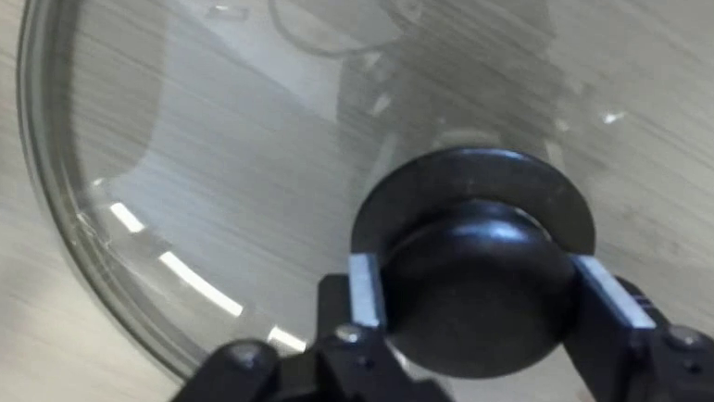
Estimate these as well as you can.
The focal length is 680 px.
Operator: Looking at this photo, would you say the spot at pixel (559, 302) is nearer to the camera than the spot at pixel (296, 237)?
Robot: yes
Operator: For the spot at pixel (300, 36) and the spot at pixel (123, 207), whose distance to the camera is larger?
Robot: spot at pixel (123, 207)
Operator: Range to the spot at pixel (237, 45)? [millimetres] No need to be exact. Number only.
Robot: 188
